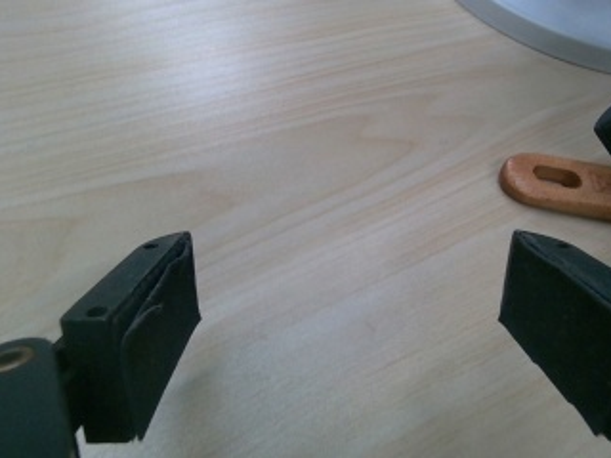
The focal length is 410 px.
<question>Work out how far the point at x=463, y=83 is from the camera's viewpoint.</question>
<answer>about 20.1cm</answer>
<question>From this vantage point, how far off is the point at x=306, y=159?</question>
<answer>about 16.3cm</answer>
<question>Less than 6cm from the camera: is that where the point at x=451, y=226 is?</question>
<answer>nope</answer>
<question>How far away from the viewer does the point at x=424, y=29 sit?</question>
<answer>about 22.3cm</answer>
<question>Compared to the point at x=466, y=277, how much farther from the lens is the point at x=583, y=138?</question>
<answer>about 4.8cm</answer>
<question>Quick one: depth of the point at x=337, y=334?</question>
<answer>about 12.7cm</answer>
